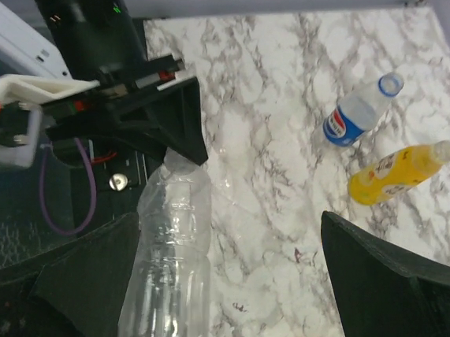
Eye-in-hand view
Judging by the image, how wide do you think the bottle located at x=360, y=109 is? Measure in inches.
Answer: 2.4 inches.
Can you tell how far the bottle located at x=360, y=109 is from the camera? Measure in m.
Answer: 0.445 metres.
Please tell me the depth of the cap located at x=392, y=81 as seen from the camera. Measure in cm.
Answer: 40.3 centimetres.
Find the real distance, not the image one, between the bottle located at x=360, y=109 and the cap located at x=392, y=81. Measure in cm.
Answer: 5.7 centimetres.
